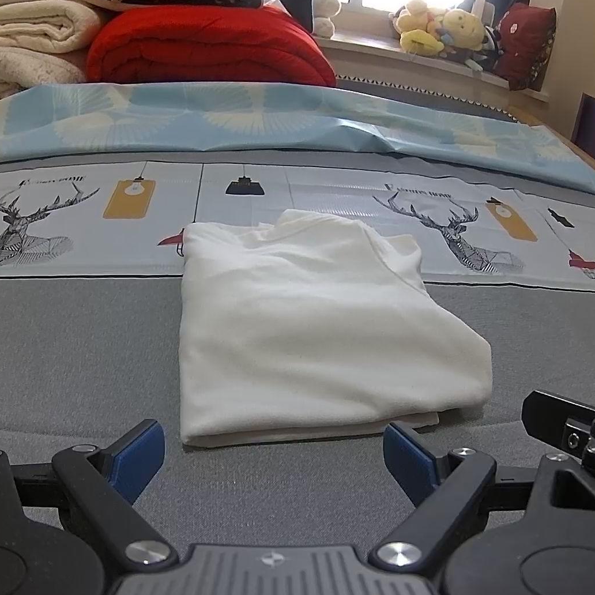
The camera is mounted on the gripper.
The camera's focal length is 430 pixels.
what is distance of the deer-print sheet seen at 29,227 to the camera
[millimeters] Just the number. 511
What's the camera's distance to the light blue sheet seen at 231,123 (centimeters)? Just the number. 77.9
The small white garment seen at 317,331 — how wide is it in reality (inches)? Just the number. 9.5
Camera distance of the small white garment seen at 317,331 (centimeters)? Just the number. 35.2
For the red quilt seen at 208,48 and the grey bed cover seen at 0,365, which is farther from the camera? red quilt
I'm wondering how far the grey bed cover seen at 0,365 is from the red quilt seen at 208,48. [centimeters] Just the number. 77.8
